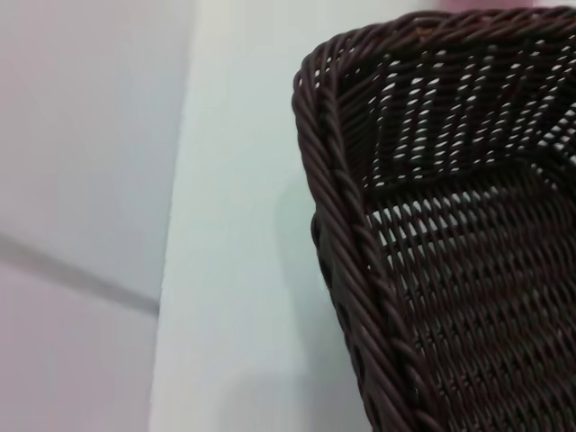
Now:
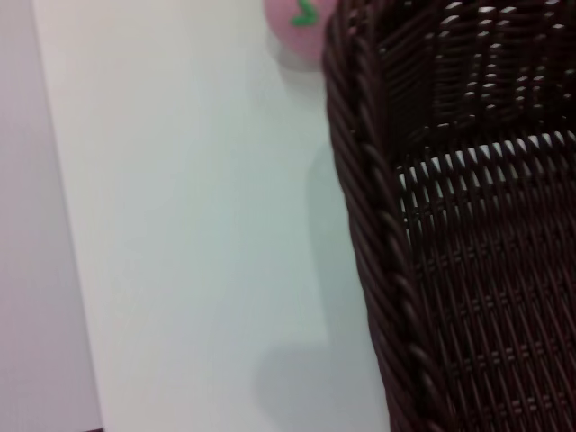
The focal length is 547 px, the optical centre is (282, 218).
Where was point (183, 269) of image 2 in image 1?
[269, 182]
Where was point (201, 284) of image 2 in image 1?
[281, 200]
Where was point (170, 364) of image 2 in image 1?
[233, 257]
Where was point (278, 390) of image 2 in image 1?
[322, 311]
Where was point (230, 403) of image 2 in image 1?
[276, 308]
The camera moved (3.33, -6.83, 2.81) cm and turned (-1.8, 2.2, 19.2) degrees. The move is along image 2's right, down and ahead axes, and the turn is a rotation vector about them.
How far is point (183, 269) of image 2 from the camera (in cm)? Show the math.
In image 1: (269, 182)
Lens distortion: small
With the camera's turn undone = (269, 182) rotated by (1.8, -2.2, -19.2) degrees = (234, 175)
Shift in y = 175 - 269 = -94 px
Pixels from centre = 175 - 218 = -43 px
Depth = (focal length * move down - pixels from centre * move ahead) / shift = (547 * (-6.83) - (-43) * 2.81) / (-94) = (-3736.01 - (-120.83)) / (-94) = -3615.18 / (-94) = 38.5 cm
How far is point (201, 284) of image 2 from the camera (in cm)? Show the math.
In image 1: (281, 200)
Lens distortion: small
With the camera's turn undone = (281, 200) rotated by (1.8, -2.2, -19.2) degrees = (252, 188)
Shift in y = 188 - 284 = -96 px
Pixels from centre = 188 - 218 = -30 px
Depth = (focal length * move down - pixels from centre * move ahead) / shift = (547 * (-6.83) - (-30) * 2.81) / (-96) = (-3736.01 - (-84.3)) / (-96) = -3651.71 / (-96) = 38.0 cm
